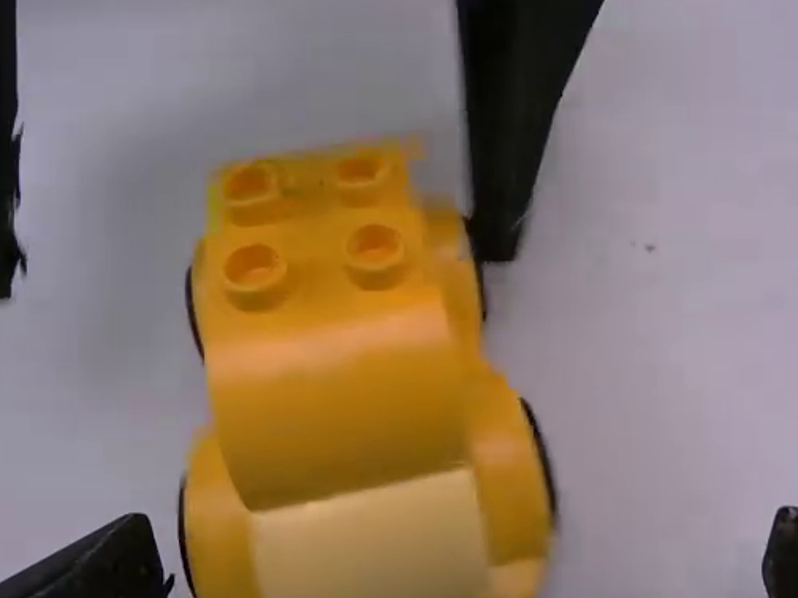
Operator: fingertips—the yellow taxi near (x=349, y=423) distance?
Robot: approximately 2.9 cm
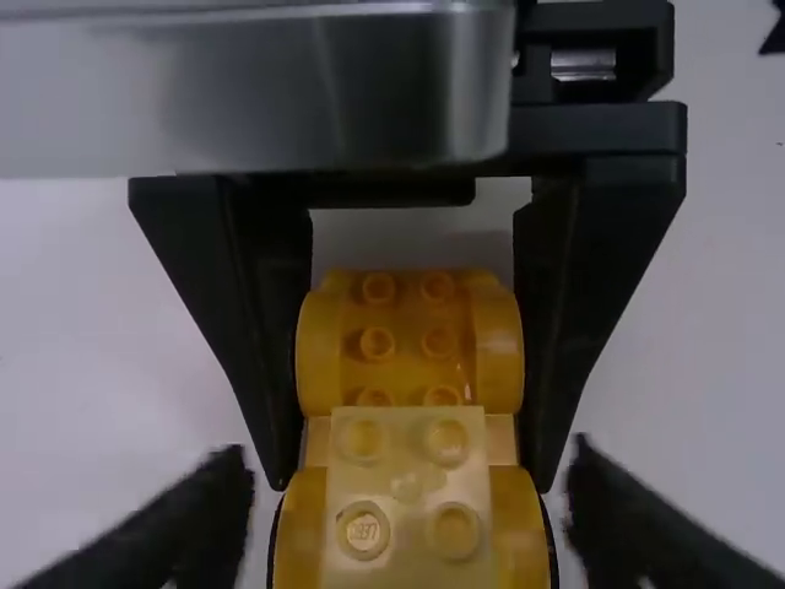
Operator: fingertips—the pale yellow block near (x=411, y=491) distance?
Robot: approximately 0.4 cm
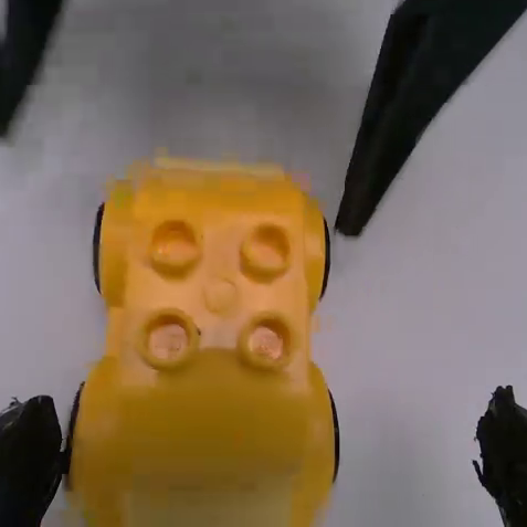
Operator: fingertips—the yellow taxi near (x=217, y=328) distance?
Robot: approximately 2.8 cm
